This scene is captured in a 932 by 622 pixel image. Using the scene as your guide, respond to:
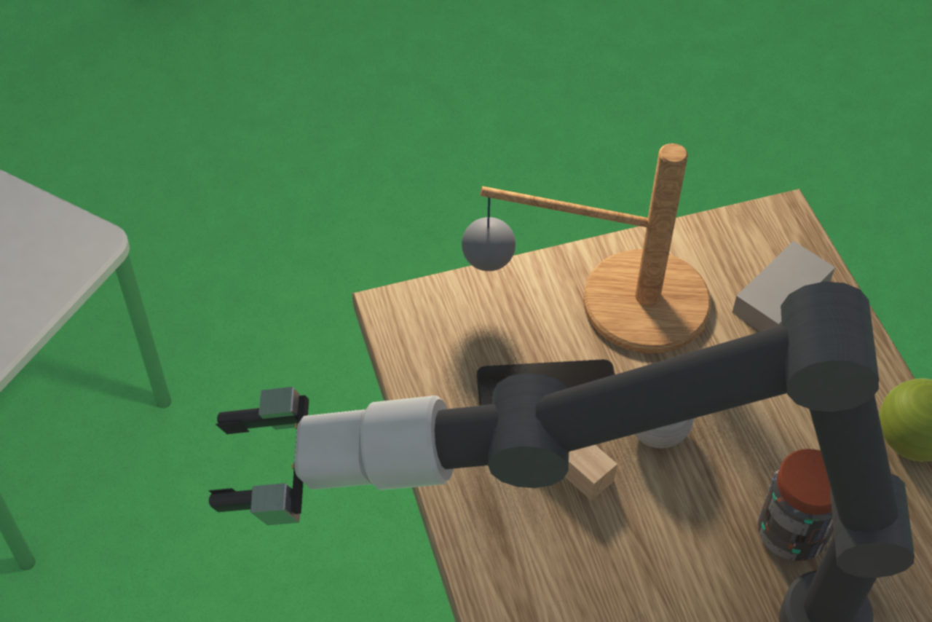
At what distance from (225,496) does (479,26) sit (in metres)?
2.25

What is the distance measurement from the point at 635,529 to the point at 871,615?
0.23 metres

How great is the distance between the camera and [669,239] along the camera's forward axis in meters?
1.42

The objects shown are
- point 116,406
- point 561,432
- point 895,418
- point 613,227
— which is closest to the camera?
point 561,432

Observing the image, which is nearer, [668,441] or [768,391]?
[768,391]

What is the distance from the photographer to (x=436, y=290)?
60.08 inches

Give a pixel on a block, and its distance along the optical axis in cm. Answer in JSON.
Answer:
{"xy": [778, 285], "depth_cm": 149.6}

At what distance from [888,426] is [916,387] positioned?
0.05 meters

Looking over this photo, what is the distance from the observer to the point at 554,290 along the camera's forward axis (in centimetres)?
152.7

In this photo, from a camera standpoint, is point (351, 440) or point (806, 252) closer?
point (351, 440)

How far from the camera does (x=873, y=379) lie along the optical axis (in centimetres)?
92.0

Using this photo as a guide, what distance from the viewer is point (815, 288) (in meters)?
0.95

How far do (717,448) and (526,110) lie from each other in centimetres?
173.0

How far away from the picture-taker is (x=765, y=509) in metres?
1.31

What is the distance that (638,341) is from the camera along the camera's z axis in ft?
4.82

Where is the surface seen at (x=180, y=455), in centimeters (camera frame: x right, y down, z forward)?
(-51.3, 26.0, 249.1)

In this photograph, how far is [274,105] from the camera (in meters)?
3.04

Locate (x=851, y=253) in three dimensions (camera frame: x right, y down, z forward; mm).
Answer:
(777, -117, 2791)
